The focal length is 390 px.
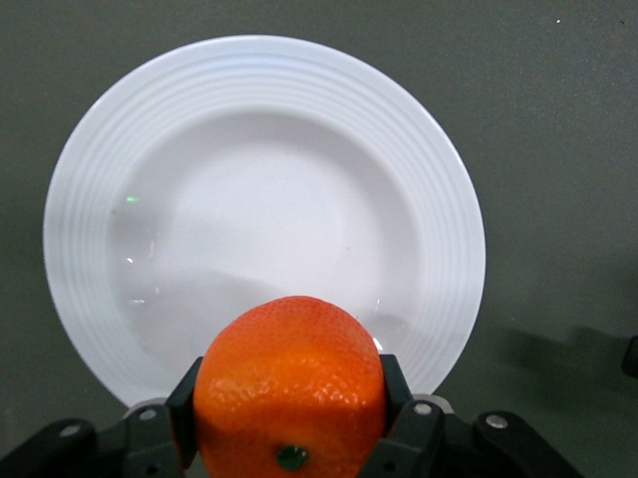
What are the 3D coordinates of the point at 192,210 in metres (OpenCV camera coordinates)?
(-0.071, -0.018, 0.212)

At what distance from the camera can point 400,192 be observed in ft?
0.626

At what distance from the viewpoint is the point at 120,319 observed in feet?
0.681

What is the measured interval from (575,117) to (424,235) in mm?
104

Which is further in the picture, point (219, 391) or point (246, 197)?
point (246, 197)

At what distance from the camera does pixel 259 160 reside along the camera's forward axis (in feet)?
0.671

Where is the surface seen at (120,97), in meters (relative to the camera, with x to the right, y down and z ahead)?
(-0.093, -0.068, 0.177)

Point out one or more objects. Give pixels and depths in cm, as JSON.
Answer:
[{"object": "orange", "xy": [289, 383], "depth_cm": 10.9}]

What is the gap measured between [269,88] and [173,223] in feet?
0.297

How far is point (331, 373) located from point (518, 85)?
18.0 centimetres

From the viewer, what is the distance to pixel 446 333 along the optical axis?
0.201 m

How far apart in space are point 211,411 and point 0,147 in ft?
0.692

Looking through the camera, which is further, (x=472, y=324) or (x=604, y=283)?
(x=604, y=283)

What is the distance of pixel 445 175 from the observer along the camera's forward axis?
7.20 inches

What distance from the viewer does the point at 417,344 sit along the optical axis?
8.08 inches

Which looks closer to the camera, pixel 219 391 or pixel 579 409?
pixel 219 391

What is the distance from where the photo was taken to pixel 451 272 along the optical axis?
0.195 meters

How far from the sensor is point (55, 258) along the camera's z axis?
0.642ft
